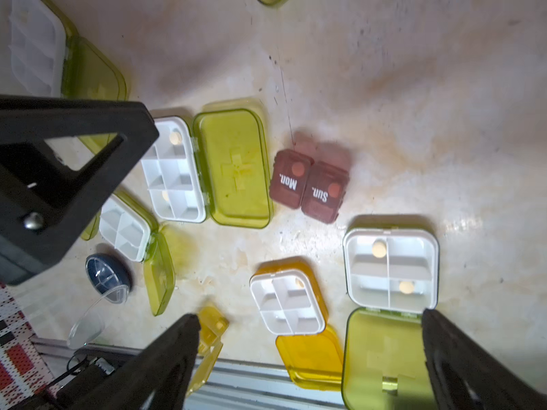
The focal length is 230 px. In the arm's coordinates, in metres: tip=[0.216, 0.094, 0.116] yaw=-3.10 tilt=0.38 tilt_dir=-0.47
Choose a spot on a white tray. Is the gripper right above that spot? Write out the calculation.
White tray: at (393, 282)
Spot straight below the gripper: (349, 235)
Error right in the picture ≈ 0.036 m
Error up in the picture ≈ -0.031 m
Picture right, in the arm's axes = (cos(yaw), sin(yaw)) = (cos(-3.10), sin(-3.10)) = (-0.999, -0.042)
Picture up, in the arm's axes = (-sin(yaw), cos(yaw)) = (0.042, -0.999)
Move = error right × picture right + error up × picture up = 0.036 × (-0.999, -0.042) + (-0.031) × (0.042, -0.999) = (-0.037, 0.029) m
New position = tip + move = (0.216, 0.094) + (-0.037, 0.029) = (0.179, 0.123) m
Length of the move = √((-0.037)² + 0.029²) = 0.047 m
Lined up (within 0.02 m)? 0.047 ≥ 0.02, so no
